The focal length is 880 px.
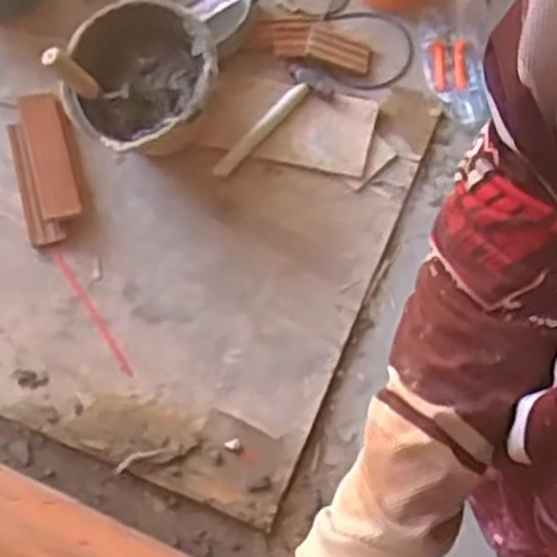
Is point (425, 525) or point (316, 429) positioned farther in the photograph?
point (316, 429)

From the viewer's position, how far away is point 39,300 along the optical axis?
1486mm

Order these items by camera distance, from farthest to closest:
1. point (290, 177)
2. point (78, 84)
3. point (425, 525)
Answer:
point (290, 177), point (78, 84), point (425, 525)

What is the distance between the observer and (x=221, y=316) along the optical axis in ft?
4.839

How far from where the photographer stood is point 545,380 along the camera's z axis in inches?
16.93

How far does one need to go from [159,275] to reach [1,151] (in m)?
0.353

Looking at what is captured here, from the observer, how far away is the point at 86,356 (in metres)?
1.456

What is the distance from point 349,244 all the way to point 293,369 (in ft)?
0.765

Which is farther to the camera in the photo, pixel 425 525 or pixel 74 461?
pixel 74 461

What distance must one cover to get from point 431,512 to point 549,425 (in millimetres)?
83

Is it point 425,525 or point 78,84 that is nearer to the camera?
point 425,525

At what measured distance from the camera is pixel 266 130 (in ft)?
5.036

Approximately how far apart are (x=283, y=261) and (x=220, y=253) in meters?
0.109

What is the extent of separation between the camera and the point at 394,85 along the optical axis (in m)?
1.547

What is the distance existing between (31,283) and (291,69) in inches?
22.67

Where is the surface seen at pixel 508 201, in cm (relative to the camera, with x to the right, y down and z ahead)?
(11.5, -3.8, 43.1)

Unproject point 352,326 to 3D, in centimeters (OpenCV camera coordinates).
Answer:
(12.2, 7.8, 144.5)

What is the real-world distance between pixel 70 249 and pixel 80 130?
0.200 m

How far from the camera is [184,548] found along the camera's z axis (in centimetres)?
140.4

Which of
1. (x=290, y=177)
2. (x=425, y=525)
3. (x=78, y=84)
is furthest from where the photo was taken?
(x=290, y=177)

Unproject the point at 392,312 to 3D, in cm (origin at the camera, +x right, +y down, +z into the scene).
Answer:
(19.0, 5.7, 146.1)

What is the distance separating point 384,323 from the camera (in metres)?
1.453

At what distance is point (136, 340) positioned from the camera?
1.468 meters
